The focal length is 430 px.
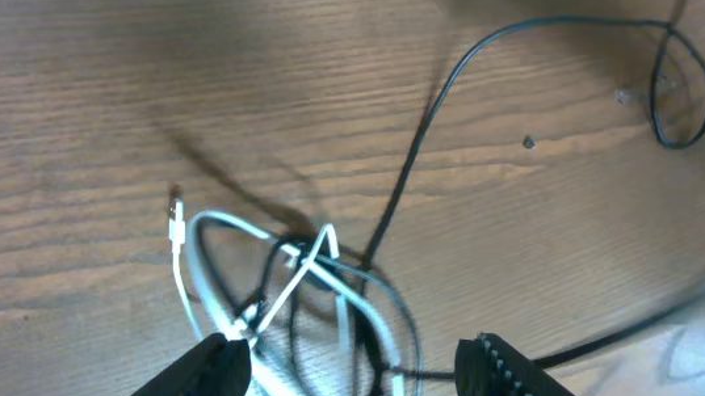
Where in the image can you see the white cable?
(311,265)

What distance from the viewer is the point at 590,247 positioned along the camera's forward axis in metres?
0.369

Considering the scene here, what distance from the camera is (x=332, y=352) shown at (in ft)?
0.968

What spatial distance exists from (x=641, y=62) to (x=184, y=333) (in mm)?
463

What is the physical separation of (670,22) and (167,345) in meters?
0.534

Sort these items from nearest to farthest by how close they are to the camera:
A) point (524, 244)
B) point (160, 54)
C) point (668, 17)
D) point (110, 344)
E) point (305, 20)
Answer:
point (110, 344) < point (160, 54) < point (305, 20) < point (524, 244) < point (668, 17)

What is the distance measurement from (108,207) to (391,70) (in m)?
0.219

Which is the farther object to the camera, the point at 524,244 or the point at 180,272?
the point at 524,244

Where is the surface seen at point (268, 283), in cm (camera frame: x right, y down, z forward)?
(-5.7, 5.8, 28.7)

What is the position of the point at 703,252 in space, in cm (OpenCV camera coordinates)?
(34.3, 5.3, 41.0)

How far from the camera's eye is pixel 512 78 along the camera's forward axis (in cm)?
36.1

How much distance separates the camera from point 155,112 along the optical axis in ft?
0.905

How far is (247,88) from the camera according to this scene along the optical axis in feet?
0.966

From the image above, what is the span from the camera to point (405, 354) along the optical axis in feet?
1.018

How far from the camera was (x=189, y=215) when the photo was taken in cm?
27.6

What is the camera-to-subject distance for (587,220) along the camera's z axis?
371 mm

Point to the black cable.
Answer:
(418, 142)

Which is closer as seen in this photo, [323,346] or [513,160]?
[323,346]

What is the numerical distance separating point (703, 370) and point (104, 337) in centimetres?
51.0
